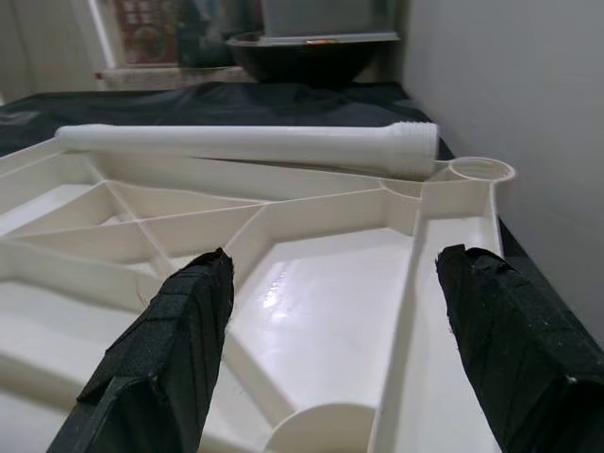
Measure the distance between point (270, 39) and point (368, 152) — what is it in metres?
0.572

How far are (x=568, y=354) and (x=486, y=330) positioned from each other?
2.0cm

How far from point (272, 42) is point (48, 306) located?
27.13 inches

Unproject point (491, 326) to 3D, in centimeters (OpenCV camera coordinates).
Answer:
(3.9, 2.0, 7.8)

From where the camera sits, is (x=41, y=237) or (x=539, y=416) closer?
(x=539, y=416)

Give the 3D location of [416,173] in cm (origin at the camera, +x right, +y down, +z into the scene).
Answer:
(9.8, -4.5, 32.3)

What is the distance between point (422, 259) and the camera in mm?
261

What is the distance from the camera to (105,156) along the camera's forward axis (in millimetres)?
423

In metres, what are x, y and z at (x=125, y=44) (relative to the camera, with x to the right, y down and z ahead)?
(-0.530, -0.549, 1.157)

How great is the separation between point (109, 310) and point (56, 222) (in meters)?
0.120

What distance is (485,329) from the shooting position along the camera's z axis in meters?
0.081

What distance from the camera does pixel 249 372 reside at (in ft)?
0.596

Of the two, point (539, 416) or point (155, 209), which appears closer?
point (539, 416)

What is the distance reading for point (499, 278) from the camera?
79mm

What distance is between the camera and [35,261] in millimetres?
275

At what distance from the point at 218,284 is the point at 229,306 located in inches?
0.56

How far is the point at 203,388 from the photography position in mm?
80

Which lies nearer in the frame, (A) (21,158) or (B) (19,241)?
(B) (19,241)

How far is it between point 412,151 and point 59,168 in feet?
1.280

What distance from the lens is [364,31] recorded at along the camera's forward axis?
776 mm

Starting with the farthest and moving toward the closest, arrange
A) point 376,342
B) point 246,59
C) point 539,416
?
point 246,59, point 376,342, point 539,416

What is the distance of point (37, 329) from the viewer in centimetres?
23.5

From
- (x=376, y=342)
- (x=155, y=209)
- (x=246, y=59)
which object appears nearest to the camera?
(x=376, y=342)
